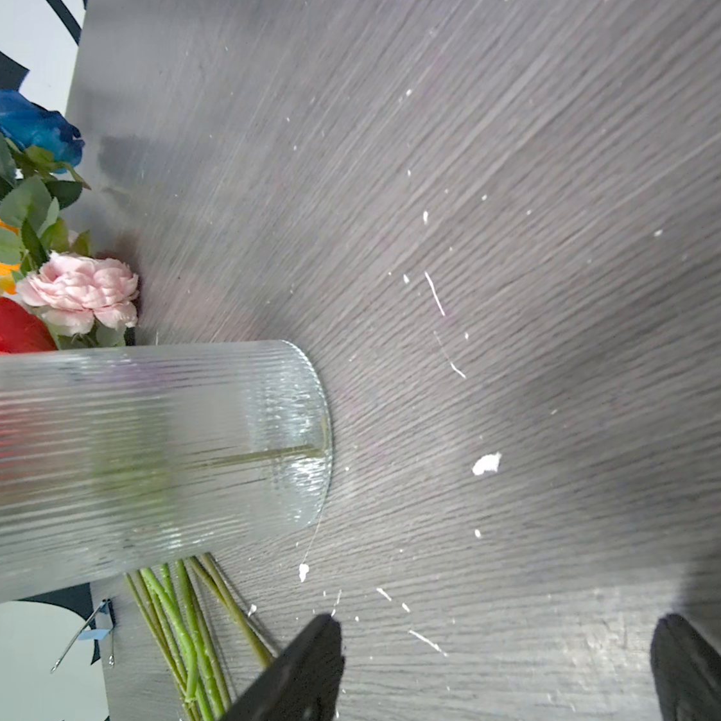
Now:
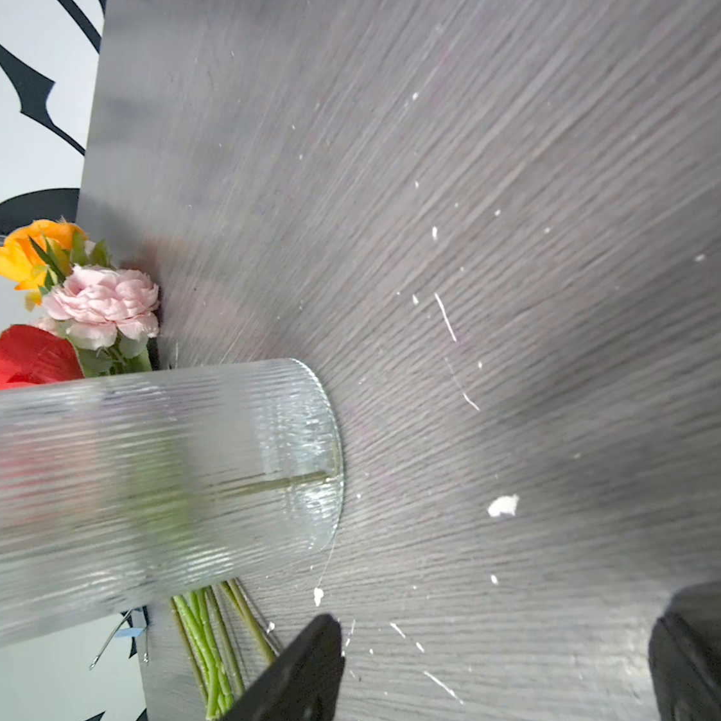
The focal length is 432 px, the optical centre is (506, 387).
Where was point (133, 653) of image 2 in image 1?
[96, 658]
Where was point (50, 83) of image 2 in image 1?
[24, 70]
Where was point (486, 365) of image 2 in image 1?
[472, 336]
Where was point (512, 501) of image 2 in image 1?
[495, 458]
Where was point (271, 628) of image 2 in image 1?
[253, 610]
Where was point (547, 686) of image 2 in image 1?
[526, 627]
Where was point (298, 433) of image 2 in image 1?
[288, 407]
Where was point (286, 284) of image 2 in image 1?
[276, 269]
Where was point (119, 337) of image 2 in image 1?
[96, 325]
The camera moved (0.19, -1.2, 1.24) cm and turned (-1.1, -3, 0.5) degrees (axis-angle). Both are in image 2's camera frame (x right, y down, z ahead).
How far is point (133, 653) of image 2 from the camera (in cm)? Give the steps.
Match in image 1: (96, 658)
Lens distortion: small, but non-square pixels can throw off triangulation
Depth ≈ 60.8 cm
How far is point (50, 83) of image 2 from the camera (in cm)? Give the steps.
Match in image 1: (24, 70)
Lens distortion: small, but non-square pixels can throw off triangulation
Depth ≈ 46.8 cm
